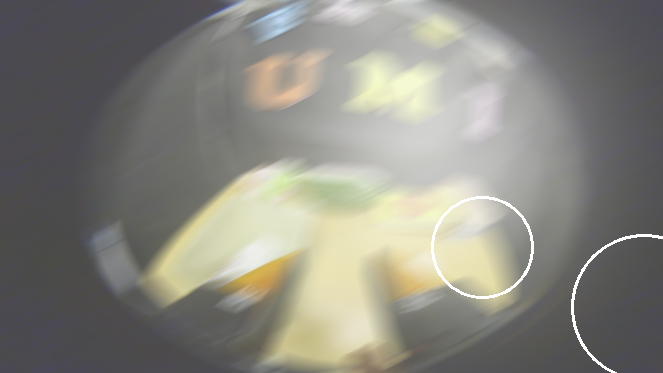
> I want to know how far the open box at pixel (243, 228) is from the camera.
approximately 36cm
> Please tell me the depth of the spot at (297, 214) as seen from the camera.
approximately 32cm
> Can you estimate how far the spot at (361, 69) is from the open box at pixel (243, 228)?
approximately 80cm
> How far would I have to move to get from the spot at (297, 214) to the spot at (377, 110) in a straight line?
approximately 59cm
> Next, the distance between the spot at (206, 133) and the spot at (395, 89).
approximately 97cm
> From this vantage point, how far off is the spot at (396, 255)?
approximately 42cm
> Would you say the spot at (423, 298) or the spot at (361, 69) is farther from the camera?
the spot at (361, 69)
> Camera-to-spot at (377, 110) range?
approximately 62cm
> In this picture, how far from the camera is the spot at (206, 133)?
approximately 64cm
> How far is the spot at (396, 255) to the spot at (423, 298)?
approximately 41cm
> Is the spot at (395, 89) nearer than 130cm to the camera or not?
yes
